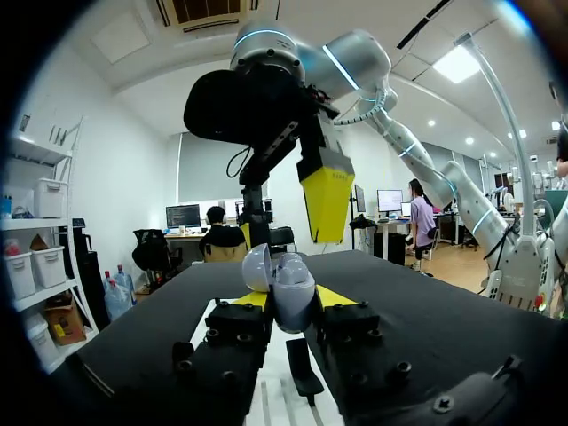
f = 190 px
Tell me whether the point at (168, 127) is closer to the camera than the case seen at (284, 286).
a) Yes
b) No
b)

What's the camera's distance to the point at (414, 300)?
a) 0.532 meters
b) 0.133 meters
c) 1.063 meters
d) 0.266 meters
d)

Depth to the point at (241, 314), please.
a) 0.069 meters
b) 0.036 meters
a)

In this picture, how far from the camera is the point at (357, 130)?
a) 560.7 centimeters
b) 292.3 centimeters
b)

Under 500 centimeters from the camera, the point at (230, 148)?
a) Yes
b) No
a)

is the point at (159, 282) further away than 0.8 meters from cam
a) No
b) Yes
b)

